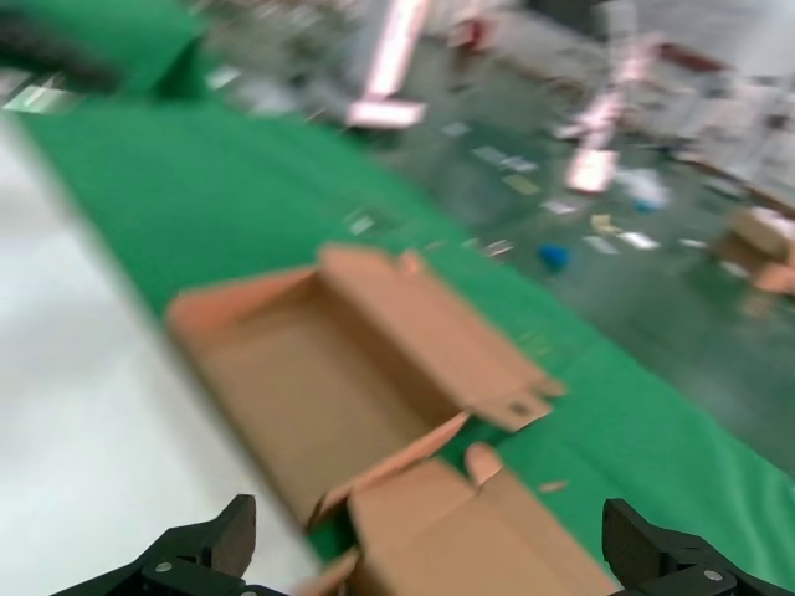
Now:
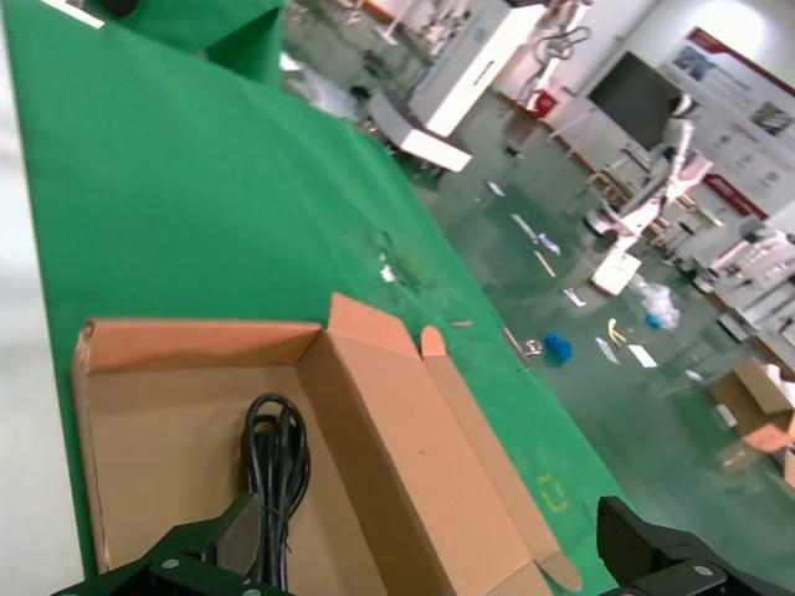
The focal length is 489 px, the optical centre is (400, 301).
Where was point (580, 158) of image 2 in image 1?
[533, 71]
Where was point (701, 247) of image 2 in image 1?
[673, 120]
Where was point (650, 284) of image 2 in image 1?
[631, 172]
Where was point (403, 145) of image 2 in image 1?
[351, 119]
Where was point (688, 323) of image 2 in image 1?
[679, 196]
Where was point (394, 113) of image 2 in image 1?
[333, 92]
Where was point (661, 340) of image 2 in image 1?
[657, 220]
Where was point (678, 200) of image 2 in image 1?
[639, 81]
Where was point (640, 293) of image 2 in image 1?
[623, 183]
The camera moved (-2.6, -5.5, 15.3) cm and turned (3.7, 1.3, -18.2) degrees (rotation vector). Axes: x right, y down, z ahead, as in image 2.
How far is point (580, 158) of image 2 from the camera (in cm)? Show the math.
In image 1: (533, 71)
Lens distortion: small
Without the rotation = (533, 71) rotated by (-3.7, -1.3, 18.2) degrees = (576, 158)
Parallax in x = 576 - 580 = -4 px, too small to triangulate
Depth ≈ 734.9 cm
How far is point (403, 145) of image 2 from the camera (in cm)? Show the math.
In image 1: (351, 119)
Lens distortion: small
Without the rotation = (351, 119) rotated by (-3.7, -1.3, 18.2) degrees = (394, 146)
Parallax in x = 394 - 403 = -9 px, too small to triangulate
Depth ≈ 296.1 cm
